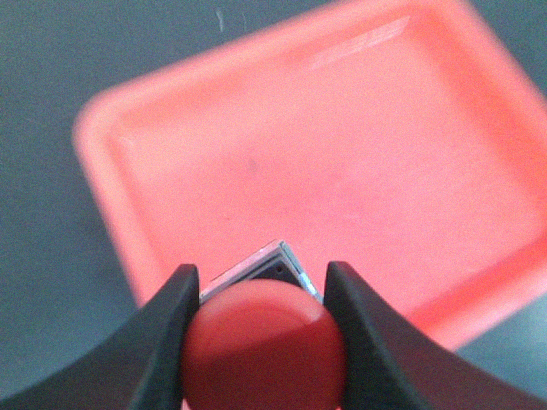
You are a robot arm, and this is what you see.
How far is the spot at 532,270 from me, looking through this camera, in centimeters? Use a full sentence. The distance from the camera to the spot at 532,270 is 28.8 cm.
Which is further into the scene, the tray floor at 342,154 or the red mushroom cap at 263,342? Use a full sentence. Between the tray floor at 342,154 and the red mushroom cap at 263,342, the object deeper in the scene is the tray floor.
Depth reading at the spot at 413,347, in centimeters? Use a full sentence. Seen from the camera, the spot at 413,347 lies at a depth of 7.5 cm.
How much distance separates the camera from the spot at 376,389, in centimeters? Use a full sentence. Judging by eye, the spot at 376,389 is 6.3 cm from the camera.
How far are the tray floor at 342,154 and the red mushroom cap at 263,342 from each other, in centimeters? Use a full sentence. Between the tray floor at 342,154 and the red mushroom cap at 263,342, the distance is 25.7 cm.
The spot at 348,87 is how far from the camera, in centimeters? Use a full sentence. The distance from the camera to the spot at 348,87 is 34.5 cm.
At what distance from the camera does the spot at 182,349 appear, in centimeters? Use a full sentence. The distance from the camera to the spot at 182,349 is 8.8 cm.
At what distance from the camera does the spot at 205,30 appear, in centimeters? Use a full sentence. The photo places the spot at 205,30 at a depth of 35.2 cm.
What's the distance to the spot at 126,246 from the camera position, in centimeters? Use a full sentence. The z-distance from the camera to the spot at 126,246 is 27.3 cm.
